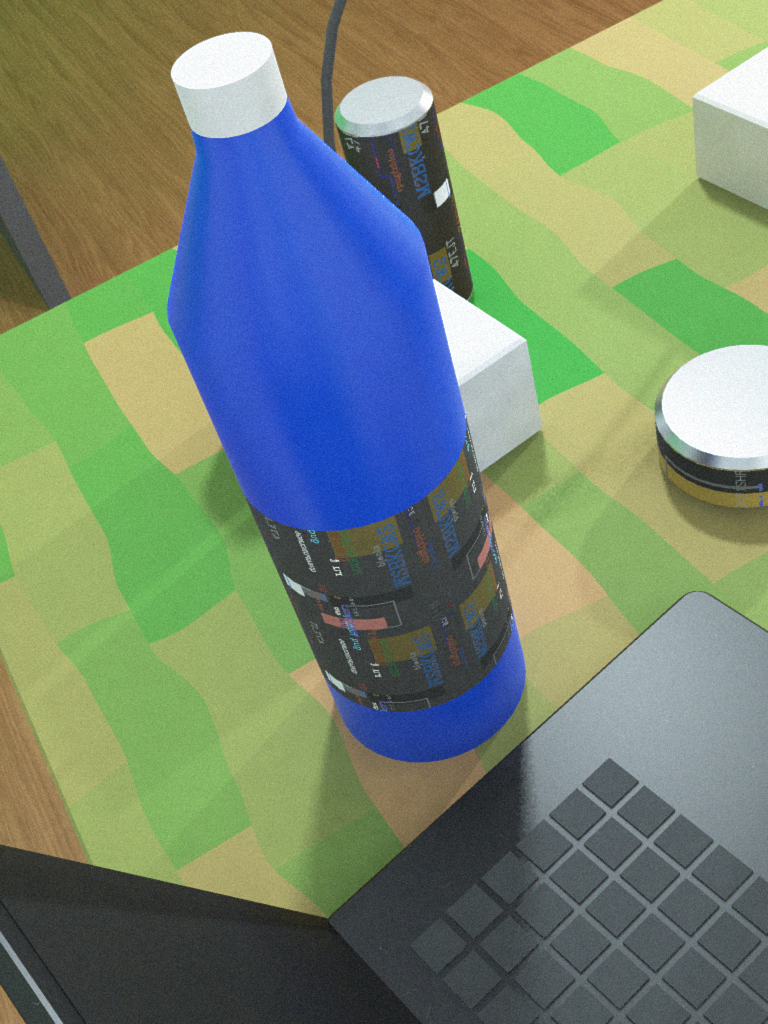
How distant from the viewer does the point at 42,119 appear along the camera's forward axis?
9.251ft

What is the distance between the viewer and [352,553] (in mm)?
467

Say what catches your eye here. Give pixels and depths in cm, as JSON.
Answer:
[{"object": "can", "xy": [407, 166], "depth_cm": 68.8}]

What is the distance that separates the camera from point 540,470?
0.671 metres

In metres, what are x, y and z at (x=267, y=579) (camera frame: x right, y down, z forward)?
(-0.059, 0.034, 0.662)

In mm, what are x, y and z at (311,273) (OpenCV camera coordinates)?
(-22, -72, 394)

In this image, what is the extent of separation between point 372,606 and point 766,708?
174mm

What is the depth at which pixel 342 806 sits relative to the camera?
564mm

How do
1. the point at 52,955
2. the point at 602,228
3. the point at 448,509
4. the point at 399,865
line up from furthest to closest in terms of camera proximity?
the point at 602,228, the point at 399,865, the point at 448,509, the point at 52,955

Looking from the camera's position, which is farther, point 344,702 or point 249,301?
point 344,702

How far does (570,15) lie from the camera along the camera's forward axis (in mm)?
2622

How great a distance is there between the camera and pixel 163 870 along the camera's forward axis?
56.3 cm

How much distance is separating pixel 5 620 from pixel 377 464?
0.321 meters

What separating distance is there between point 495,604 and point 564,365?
9.02 inches

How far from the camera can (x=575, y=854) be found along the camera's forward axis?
0.512 meters

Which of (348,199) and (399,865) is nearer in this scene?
(348,199)

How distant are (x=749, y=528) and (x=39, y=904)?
0.382 metres

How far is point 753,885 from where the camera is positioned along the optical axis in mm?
488
